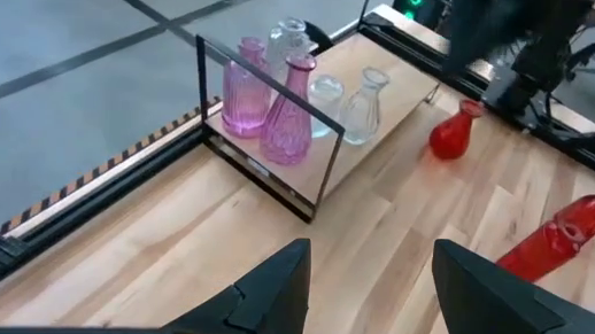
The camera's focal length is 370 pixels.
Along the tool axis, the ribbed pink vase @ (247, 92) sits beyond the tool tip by 368 millimetres.
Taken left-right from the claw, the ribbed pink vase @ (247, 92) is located 128 millimetres left.
